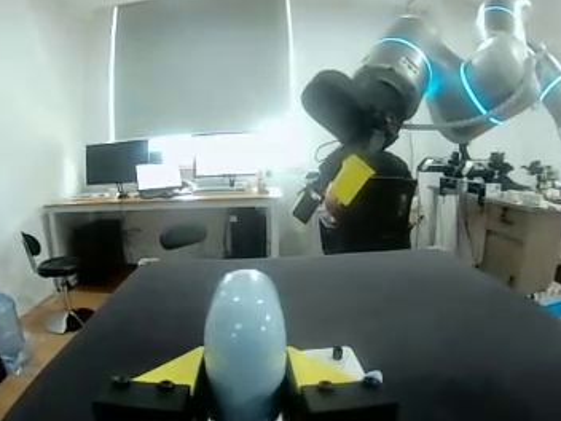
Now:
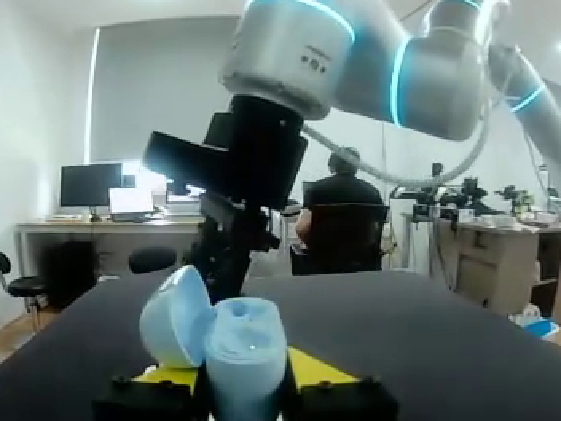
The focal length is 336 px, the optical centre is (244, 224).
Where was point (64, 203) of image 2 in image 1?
[91, 181]
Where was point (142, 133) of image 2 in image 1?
[167, 108]
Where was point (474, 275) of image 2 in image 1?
[500, 250]
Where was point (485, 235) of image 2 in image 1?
[511, 211]
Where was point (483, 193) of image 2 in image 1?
[510, 168]
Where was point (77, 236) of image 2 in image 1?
[105, 215]
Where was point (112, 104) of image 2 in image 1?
[135, 81]
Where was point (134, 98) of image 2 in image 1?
[157, 74]
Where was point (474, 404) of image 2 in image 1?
[509, 388]
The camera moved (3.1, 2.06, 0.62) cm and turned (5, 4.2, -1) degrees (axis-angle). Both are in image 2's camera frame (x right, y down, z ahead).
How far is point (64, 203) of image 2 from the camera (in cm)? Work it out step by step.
Same point in image 1: (91, 181)
Lens distortion: too large to triangulate
Estimated depth ≈ 237.6 cm
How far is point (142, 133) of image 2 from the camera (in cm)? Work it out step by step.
Same point in image 1: (167, 108)
Lens distortion: too large to triangulate
Estimated depth ≈ 262.9 cm
